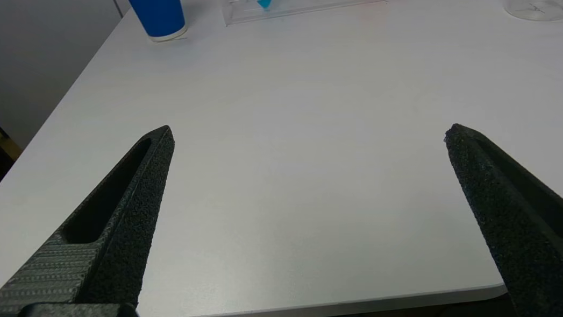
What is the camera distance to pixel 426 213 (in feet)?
0.79

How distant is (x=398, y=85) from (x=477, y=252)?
187mm

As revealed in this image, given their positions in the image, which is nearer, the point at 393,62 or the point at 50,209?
the point at 50,209

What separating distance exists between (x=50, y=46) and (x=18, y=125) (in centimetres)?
29.1

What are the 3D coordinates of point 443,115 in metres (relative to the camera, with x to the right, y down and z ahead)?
(0.145, -0.039, 0.307)

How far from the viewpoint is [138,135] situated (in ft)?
1.15

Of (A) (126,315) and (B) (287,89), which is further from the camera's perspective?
(B) (287,89)

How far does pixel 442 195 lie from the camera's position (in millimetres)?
250

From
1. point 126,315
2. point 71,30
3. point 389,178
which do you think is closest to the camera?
point 126,315

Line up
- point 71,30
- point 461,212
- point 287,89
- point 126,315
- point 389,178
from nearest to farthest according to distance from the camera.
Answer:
point 126,315
point 461,212
point 389,178
point 287,89
point 71,30

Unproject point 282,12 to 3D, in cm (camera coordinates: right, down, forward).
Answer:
(0.2, -22.0, 51.5)

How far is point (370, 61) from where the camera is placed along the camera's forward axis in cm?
38.6

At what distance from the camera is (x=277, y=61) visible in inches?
16.40

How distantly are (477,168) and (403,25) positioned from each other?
392mm

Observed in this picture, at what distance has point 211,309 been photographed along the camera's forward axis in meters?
0.22

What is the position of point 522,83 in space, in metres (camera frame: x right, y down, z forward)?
(0.230, -0.072, 0.325)

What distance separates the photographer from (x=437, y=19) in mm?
437

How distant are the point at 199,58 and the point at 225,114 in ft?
0.47

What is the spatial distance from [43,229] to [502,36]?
19.65 inches

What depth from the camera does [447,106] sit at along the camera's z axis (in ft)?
1.04

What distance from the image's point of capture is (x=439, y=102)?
0.32 metres

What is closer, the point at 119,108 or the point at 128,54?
the point at 119,108

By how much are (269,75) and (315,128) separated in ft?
0.37
